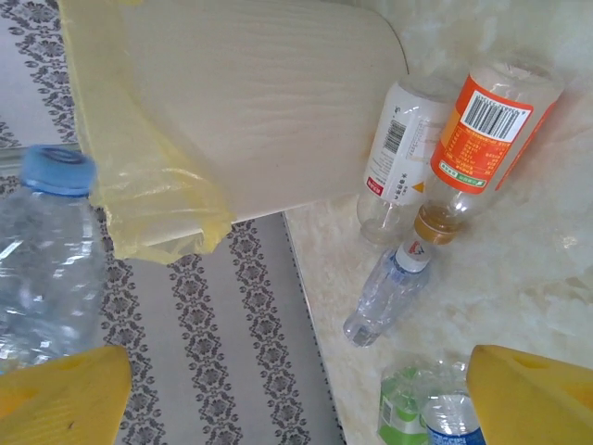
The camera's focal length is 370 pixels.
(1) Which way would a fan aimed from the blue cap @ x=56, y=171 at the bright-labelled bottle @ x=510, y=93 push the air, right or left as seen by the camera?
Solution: right
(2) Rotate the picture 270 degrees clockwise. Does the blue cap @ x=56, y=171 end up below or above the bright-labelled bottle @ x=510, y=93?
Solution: below
